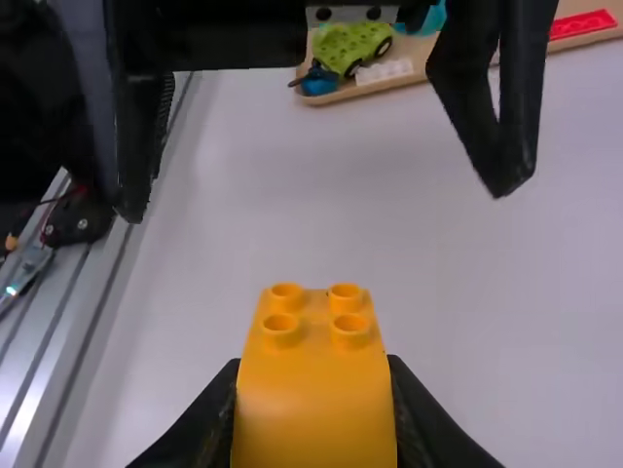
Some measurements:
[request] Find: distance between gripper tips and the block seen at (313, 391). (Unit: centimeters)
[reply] 2.2 cm
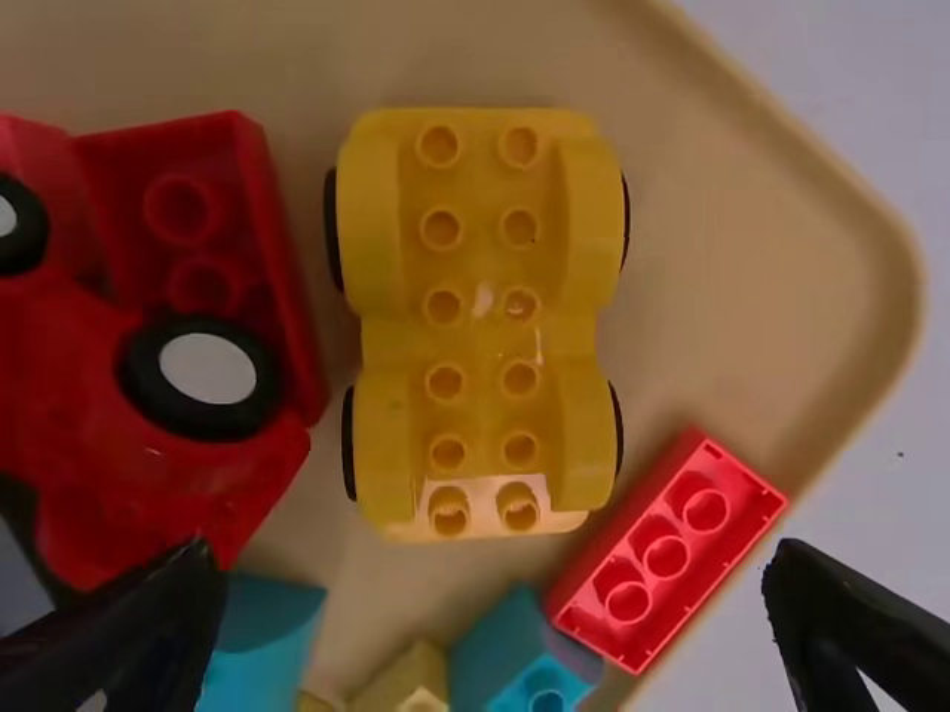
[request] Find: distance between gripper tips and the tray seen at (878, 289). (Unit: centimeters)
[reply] 13.3 cm
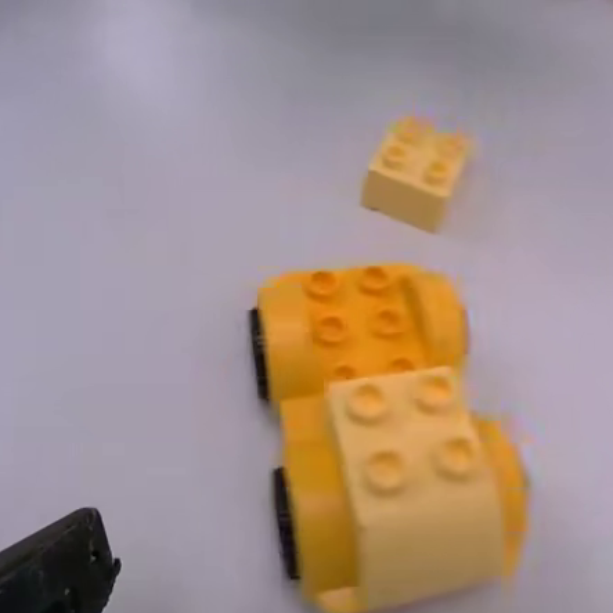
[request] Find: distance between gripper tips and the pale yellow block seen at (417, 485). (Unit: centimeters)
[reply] 2.3 cm
